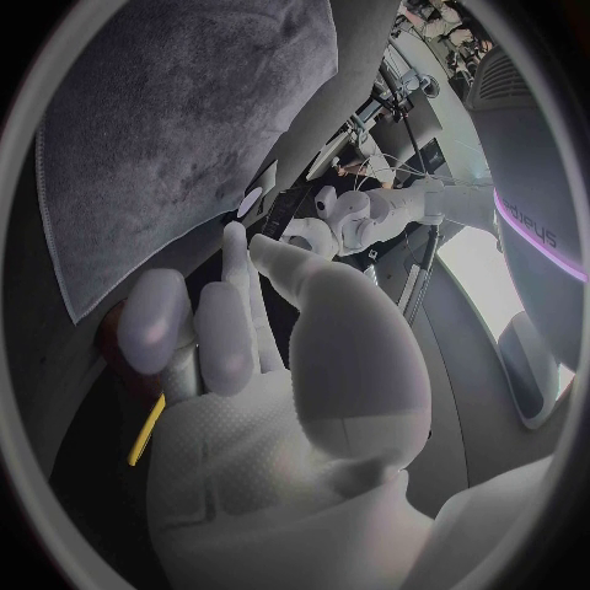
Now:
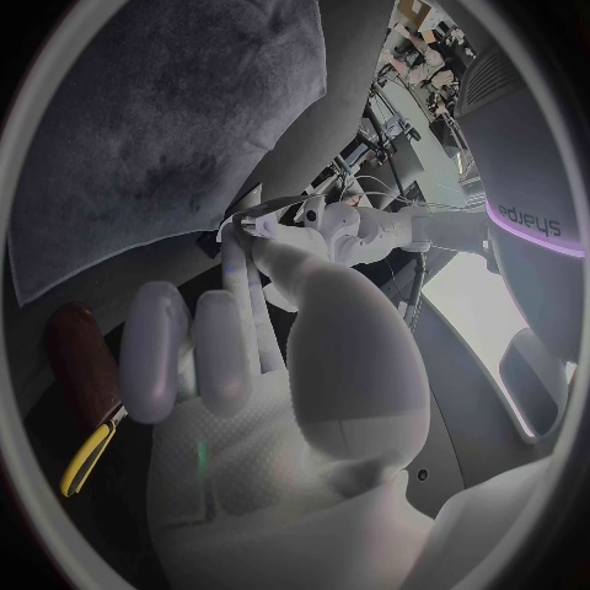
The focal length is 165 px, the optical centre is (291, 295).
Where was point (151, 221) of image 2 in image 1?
[185, 217]
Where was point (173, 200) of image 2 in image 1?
[203, 196]
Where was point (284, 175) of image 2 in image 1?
[298, 146]
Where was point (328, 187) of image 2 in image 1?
[342, 142]
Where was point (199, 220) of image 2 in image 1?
[223, 204]
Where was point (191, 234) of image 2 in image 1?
[216, 217]
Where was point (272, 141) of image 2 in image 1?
[286, 124]
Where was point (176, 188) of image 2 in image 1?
[205, 186]
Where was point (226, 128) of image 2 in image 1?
[246, 126]
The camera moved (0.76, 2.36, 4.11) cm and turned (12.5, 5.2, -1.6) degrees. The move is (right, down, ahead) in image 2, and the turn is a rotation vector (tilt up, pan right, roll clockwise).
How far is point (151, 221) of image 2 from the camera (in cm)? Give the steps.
In image 1: (185, 217)
Lens distortion: too large to triangulate
Estimated depth ≈ 15.0 cm
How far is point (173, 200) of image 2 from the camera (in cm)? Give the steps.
In image 1: (203, 196)
Lens distortion: too large to triangulate
Estimated depth ≈ 16.1 cm
